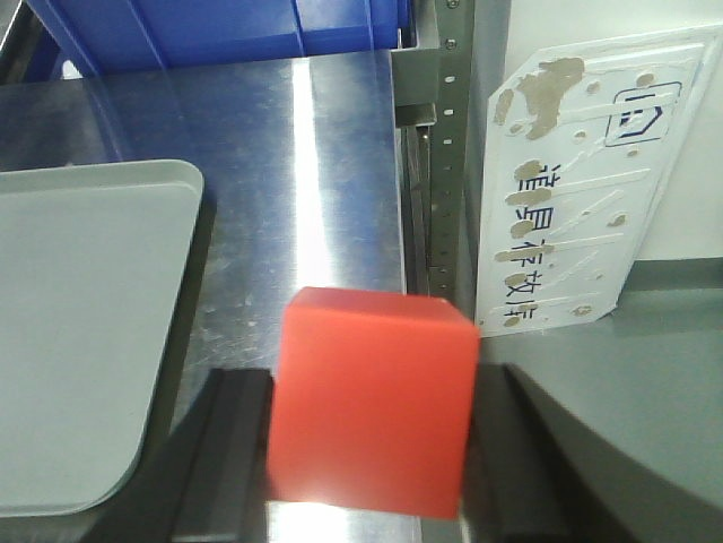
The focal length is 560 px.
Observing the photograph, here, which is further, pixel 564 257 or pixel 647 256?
pixel 647 256

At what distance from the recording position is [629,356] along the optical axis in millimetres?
1111

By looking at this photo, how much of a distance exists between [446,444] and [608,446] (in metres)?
0.03

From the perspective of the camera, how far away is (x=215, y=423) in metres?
0.10

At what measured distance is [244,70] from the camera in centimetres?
50.1

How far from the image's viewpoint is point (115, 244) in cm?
38.0

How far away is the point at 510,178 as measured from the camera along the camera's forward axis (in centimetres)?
85.7

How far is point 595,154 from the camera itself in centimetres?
84.0

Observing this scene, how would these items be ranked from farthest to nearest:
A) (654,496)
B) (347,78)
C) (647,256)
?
(647,256) > (347,78) > (654,496)

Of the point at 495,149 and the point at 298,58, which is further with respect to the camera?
the point at 495,149

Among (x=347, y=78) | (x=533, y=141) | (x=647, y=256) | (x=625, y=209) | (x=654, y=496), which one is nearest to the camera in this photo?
(x=654, y=496)

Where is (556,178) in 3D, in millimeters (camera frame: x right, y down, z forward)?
(304, -111, 865)

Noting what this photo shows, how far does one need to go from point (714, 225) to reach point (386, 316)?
1.12 m

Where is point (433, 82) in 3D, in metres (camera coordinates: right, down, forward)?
(0.072, -0.161, 0.539)

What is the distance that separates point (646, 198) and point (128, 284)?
2.755 ft

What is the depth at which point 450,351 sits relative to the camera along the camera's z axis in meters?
0.09

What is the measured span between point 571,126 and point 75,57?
62.2 cm

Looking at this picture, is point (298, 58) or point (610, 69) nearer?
point (298, 58)

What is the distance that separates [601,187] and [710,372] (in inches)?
18.53

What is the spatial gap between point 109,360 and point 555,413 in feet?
0.96

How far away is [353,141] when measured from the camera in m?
0.43

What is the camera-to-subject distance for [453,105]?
0.71m

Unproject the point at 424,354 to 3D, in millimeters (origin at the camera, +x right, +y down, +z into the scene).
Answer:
(11, 17, 93)
